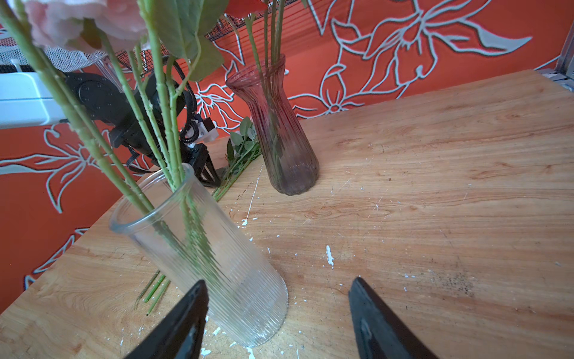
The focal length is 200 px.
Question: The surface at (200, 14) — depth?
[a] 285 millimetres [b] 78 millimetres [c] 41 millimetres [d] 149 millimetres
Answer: d

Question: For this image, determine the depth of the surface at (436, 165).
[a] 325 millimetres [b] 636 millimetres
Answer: a

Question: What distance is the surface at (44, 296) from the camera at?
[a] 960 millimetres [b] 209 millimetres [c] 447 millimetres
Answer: c

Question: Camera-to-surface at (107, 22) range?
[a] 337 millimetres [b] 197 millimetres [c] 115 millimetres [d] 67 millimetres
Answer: c

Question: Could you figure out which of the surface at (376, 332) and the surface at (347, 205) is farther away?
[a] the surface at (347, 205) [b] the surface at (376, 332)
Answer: a

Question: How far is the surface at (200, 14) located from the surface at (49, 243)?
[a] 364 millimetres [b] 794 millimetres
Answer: b

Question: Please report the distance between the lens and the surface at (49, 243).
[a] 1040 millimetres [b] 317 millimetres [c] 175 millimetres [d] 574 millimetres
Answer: d

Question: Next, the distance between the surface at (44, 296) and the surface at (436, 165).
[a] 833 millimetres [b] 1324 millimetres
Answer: a

